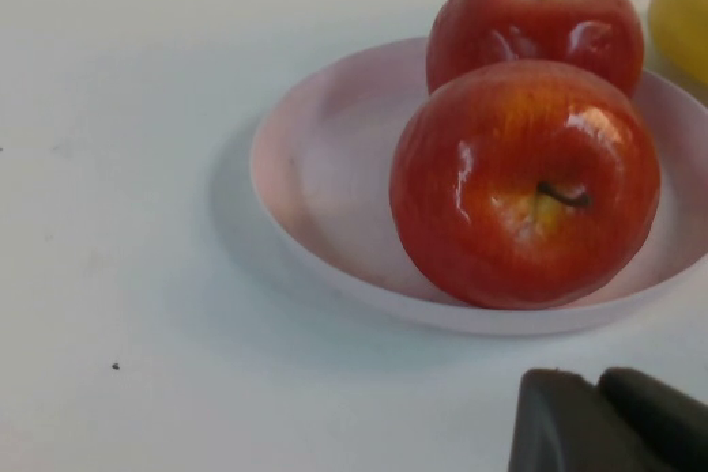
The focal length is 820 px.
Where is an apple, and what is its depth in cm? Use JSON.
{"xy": [524, 170], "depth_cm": 24.4}
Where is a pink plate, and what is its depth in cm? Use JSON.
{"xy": [324, 143], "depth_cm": 36.8}
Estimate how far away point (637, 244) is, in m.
0.25
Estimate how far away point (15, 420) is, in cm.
26.6
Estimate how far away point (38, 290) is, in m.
0.31
